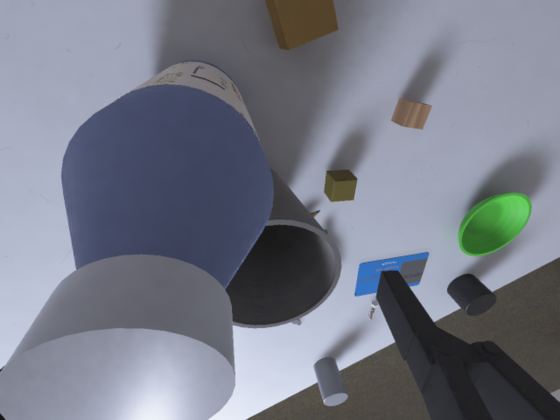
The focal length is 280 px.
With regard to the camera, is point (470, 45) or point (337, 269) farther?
point (470, 45)

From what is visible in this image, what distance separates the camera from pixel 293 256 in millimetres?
207

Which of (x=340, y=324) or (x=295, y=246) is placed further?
(x=340, y=324)

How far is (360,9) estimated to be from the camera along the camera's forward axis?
0.18 meters

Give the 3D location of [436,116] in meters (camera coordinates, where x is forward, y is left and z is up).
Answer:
(0.234, -0.131, 0.078)

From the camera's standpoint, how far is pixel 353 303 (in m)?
0.34

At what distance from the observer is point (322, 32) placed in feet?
0.52

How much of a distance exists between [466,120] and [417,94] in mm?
58

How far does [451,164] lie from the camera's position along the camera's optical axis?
262 millimetres

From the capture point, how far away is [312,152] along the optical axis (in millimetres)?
229

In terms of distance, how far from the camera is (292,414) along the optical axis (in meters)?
2.23

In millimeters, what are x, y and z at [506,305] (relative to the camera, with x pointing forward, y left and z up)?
(1975, -1605, -680)

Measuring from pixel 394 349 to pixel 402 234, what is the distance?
207.9cm

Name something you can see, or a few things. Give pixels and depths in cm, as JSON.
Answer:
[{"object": "cup", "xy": [284, 267], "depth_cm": 20.6}, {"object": "bolt", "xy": [373, 309], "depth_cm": 34.9}, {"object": "bottle", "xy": [148, 307], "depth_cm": 3.5}, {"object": "block", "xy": [339, 185], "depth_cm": 22.7}, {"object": "card", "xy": [402, 263], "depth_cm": 32.2}, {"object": "bowl", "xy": [493, 223], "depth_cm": 31.1}]

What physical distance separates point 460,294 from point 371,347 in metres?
0.15

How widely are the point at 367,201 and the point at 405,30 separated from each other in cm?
13.8

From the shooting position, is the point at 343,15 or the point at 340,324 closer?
the point at 343,15

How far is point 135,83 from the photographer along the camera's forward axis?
18.1cm
